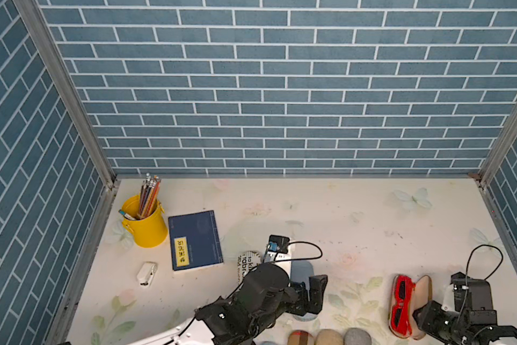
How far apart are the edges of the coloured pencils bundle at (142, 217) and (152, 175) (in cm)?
11.8
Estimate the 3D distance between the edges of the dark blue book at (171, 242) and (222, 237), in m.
0.13
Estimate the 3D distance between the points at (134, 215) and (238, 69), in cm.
45.7
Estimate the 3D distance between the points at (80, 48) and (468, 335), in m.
1.03
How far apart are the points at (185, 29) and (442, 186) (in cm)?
85.7
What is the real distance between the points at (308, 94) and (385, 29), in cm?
23.9
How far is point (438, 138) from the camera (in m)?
1.17
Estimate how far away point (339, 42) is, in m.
0.93
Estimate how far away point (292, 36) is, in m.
0.92
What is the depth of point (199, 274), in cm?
101.0
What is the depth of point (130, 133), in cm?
114.0
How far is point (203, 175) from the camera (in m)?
1.27
